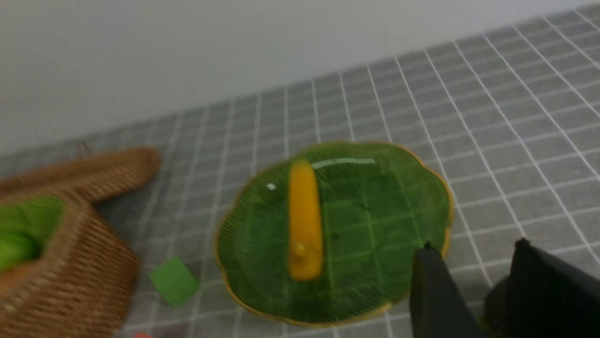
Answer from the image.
### the plate how wide
Round it.
24 cm

